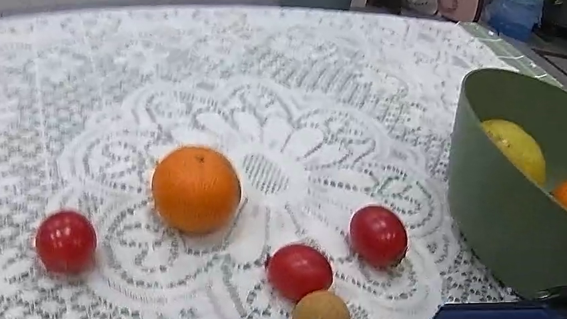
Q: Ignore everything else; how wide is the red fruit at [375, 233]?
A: about 3.6 centimeters
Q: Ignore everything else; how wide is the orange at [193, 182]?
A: about 4.6 centimeters
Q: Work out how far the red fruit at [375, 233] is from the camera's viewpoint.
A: about 26.0 centimeters
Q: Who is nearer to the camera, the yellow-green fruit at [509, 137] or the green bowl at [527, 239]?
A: the green bowl
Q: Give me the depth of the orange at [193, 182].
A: about 25.0 centimeters
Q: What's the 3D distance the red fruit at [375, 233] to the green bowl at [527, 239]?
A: about 8.4 centimeters
